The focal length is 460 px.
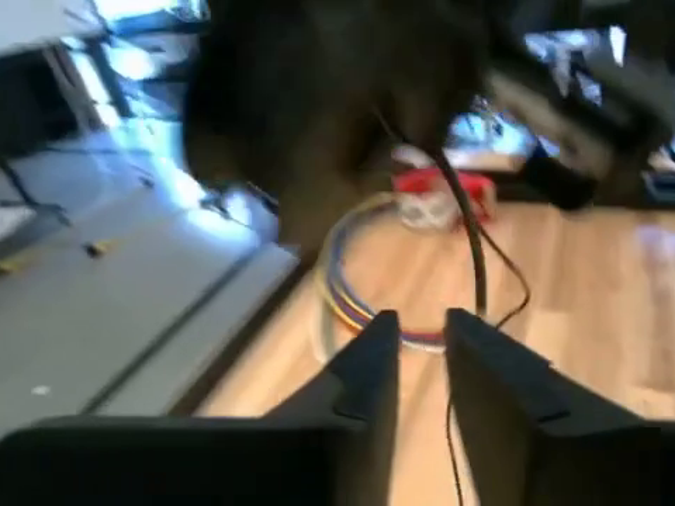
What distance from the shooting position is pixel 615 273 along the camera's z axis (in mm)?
482

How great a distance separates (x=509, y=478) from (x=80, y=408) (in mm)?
1915

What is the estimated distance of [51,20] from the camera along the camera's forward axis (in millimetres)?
3553

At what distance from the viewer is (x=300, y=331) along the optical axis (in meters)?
0.508

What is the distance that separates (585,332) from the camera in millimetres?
422

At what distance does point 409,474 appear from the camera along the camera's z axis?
0.345 meters

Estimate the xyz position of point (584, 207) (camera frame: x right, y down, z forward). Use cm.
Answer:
(9.3, -1.7, 16.3)

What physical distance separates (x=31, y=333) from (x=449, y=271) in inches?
86.07

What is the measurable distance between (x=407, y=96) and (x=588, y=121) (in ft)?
0.200

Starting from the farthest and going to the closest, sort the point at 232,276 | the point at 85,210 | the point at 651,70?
the point at 85,210 > the point at 232,276 > the point at 651,70

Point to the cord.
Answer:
(450, 444)

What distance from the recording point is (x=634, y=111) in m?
0.134

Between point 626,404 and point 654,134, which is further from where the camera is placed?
point 626,404

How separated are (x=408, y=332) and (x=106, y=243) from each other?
8.820 feet

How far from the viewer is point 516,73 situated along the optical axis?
153 millimetres

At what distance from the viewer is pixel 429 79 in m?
0.147

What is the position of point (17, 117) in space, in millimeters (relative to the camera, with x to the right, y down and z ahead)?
(-2527, -1075, 3789)

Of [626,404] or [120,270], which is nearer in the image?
[626,404]
